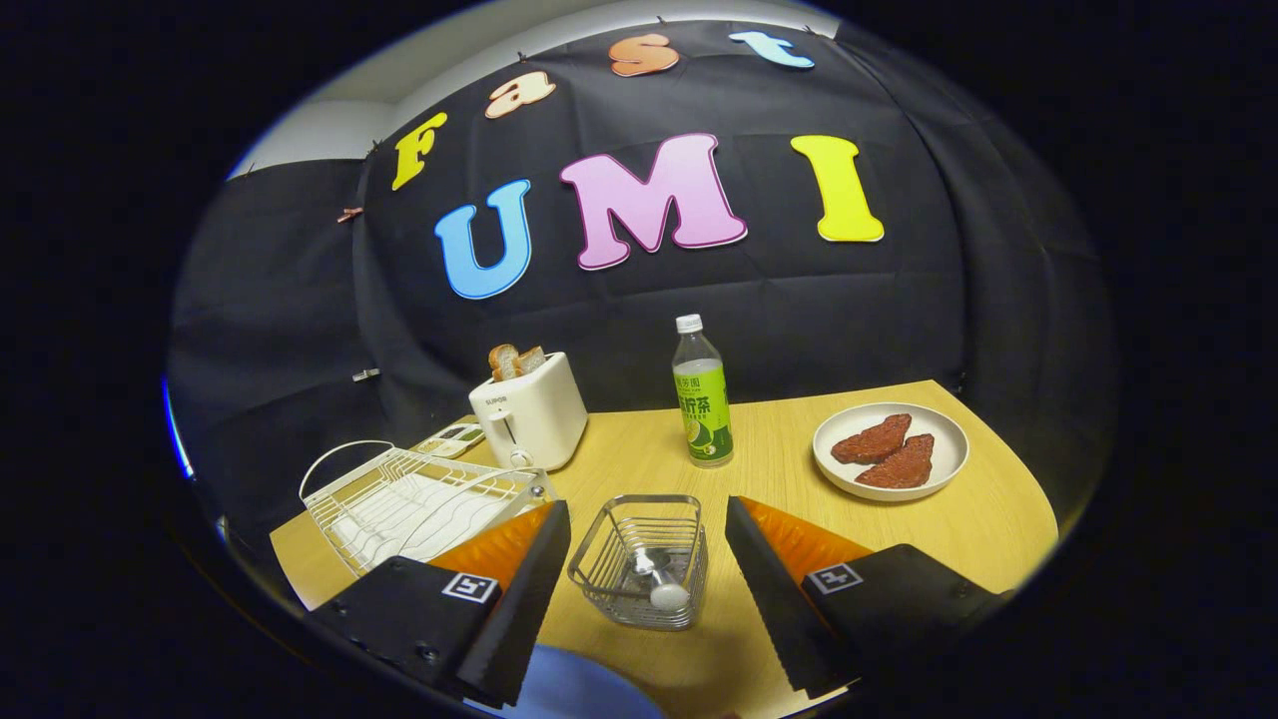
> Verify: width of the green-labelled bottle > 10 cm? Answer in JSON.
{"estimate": false}
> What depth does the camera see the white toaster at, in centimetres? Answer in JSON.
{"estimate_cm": 42.2}
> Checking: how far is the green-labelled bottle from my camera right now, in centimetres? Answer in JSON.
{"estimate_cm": 35.9}
